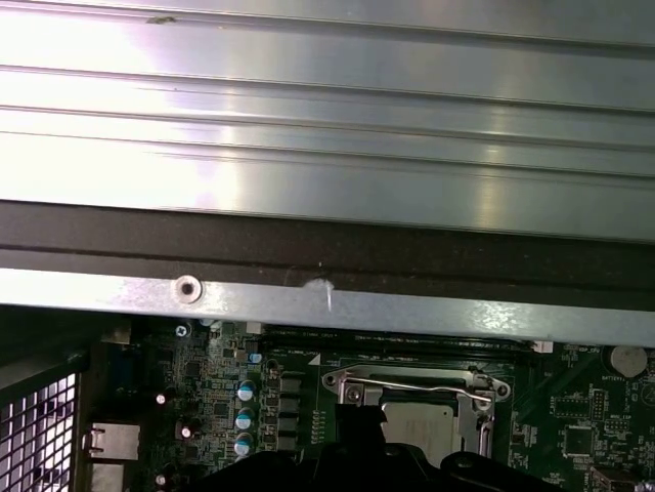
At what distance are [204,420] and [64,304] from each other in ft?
0.556

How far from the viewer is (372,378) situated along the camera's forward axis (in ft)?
0.715

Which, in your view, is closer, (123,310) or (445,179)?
(123,310)

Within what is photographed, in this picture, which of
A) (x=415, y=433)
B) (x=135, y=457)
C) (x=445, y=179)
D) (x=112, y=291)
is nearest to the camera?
(x=112, y=291)

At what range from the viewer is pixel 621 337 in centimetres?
7.2

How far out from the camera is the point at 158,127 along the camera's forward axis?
0.232 meters

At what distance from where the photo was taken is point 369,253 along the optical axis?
71mm

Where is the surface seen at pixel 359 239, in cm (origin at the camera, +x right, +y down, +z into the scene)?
(0.6, -0.2, 7.1)

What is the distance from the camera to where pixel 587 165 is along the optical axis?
22.8 cm

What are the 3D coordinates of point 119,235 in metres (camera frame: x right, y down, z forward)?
(-0.036, -0.003, 0.071)

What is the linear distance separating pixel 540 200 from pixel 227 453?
224 millimetres

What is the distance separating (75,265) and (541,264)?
0.083 m

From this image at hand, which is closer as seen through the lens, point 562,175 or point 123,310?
point 123,310

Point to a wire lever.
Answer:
(421, 387)

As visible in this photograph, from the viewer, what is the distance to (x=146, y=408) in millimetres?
207

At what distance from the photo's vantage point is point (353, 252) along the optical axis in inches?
2.79

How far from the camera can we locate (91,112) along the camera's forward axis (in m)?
0.231

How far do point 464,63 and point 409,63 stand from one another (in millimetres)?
32
